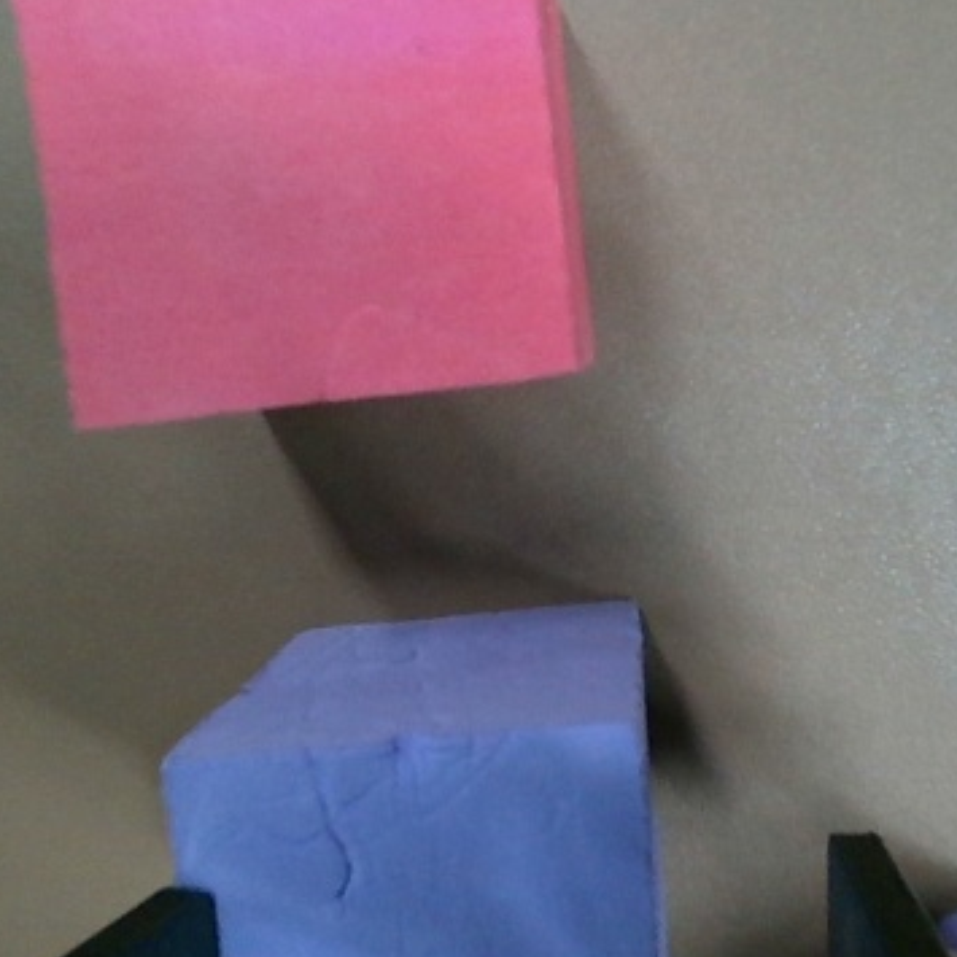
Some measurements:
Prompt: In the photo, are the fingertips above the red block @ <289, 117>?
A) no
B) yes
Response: A

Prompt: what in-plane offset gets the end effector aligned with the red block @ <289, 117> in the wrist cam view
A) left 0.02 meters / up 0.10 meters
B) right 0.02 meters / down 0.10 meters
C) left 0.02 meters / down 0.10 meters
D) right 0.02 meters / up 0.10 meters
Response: A

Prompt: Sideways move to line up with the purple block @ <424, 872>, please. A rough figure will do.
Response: left 0.01 meters

